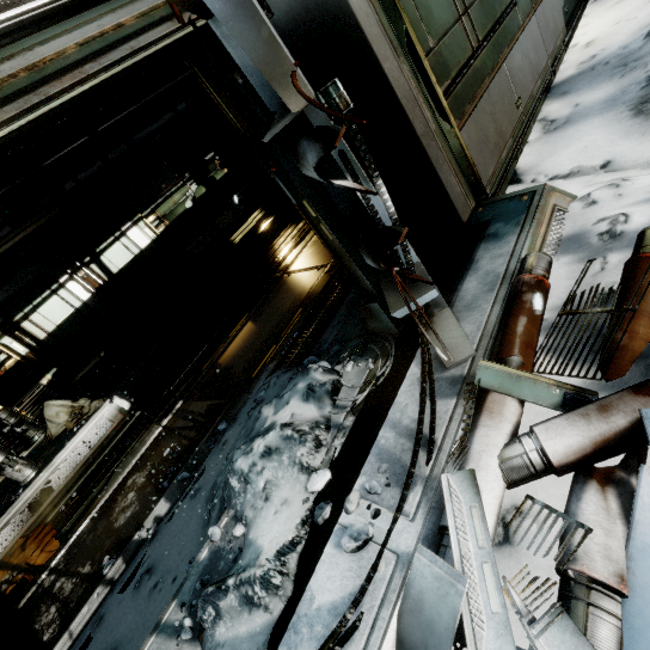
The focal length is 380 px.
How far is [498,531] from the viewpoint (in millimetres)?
2182

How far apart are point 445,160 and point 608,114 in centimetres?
239

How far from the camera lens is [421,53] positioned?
3453 mm

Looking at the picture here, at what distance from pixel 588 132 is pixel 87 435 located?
9199 millimetres

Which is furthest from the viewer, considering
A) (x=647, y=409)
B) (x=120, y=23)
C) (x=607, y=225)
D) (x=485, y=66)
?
(x=485, y=66)

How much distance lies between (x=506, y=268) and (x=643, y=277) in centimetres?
108

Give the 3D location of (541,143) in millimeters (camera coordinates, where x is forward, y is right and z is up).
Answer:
(4793, 2880, 2403)

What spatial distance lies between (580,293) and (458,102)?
2.37 metres

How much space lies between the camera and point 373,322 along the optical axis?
3.66 meters

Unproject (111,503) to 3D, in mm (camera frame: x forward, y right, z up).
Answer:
(5705, -2981, -2501)

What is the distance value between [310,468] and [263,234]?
778 centimetres

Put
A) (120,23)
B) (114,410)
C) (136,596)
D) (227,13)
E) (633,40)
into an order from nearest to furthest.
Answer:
(227,13) → (120,23) → (136,596) → (633,40) → (114,410)

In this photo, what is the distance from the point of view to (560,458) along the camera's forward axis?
6.82ft

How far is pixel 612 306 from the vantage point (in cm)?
237

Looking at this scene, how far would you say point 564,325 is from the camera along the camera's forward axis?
2.85 metres

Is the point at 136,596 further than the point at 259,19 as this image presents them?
Yes

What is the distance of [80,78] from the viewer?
201cm

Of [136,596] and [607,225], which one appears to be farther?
[136,596]

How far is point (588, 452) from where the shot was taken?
2.03 meters

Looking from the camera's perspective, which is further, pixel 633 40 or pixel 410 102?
pixel 633 40

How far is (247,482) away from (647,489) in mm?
2607

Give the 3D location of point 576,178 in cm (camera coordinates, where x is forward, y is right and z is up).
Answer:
(406, 284, 165)

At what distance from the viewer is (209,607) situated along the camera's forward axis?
101 inches
